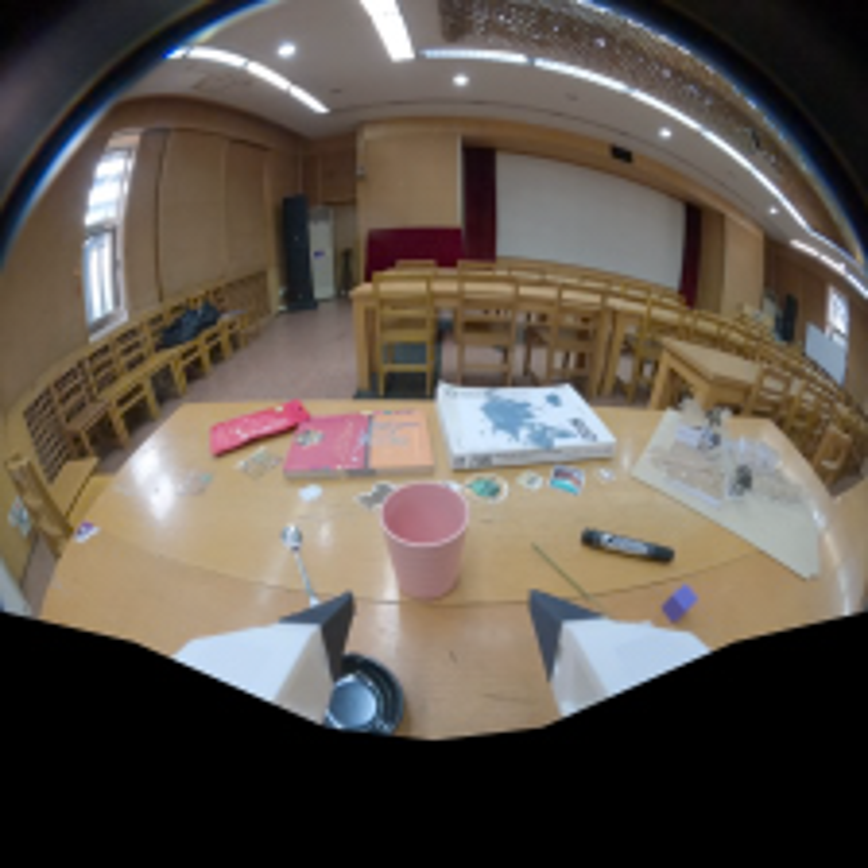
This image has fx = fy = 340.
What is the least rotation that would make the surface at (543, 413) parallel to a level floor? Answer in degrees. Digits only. 1
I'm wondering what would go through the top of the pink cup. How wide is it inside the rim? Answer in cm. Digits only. 7.3
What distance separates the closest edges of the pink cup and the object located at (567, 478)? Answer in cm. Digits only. 19.3
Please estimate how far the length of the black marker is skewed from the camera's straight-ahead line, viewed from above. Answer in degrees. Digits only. 66
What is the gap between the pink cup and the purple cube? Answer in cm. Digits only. 23.1
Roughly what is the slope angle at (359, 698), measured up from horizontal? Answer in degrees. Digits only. 1
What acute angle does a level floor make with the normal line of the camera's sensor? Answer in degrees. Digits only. 33
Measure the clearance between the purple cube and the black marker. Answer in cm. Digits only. 6.4
